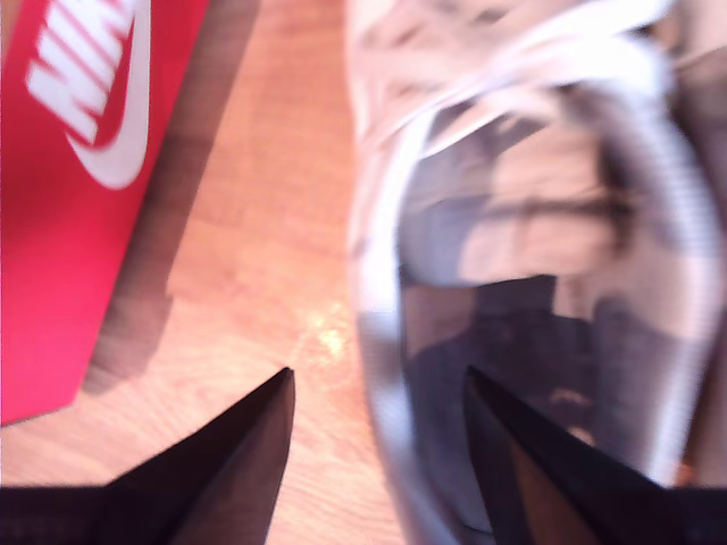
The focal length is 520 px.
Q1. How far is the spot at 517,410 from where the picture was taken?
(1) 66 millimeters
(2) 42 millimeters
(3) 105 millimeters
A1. 3

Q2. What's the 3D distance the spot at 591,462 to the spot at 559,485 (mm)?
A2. 9 millimeters

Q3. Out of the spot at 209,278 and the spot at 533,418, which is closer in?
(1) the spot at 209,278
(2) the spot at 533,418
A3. 2

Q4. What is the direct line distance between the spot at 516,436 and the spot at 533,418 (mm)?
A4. 8 millimeters

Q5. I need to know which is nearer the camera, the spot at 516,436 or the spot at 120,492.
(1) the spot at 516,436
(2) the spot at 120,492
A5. 2

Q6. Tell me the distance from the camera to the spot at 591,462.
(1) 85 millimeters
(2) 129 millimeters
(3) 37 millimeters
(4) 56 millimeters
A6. 1

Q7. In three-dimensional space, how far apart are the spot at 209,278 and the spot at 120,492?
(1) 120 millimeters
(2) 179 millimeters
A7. 2

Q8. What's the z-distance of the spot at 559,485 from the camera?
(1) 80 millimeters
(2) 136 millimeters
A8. 1

